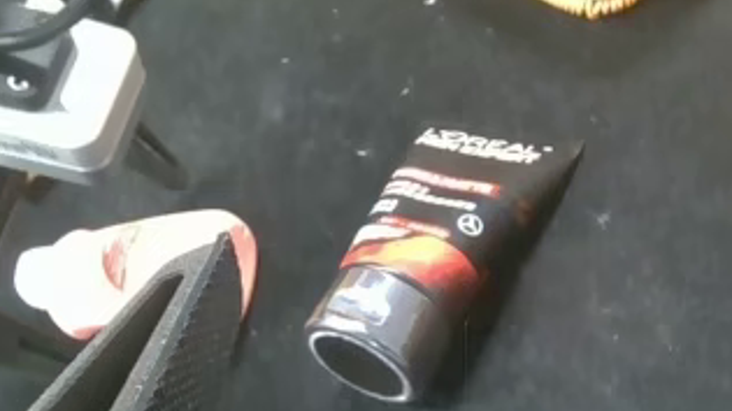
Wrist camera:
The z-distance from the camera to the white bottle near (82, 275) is 12.9in.
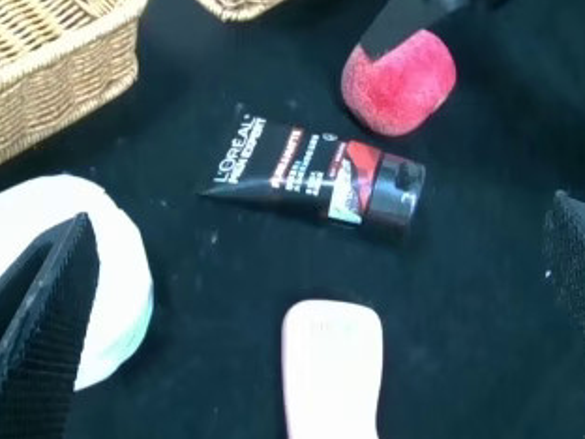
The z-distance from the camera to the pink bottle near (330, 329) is 12.5in.
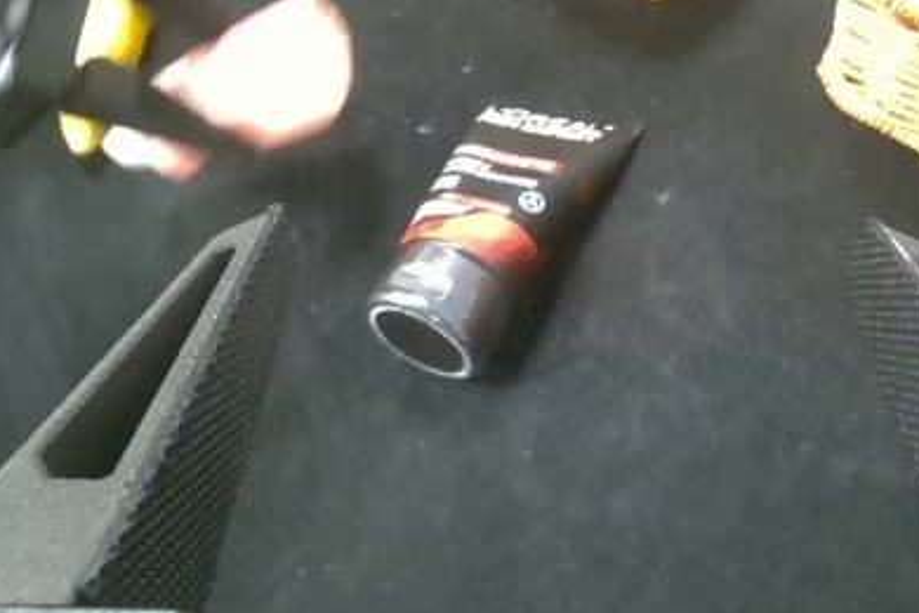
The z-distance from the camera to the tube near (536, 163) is 11.8in.
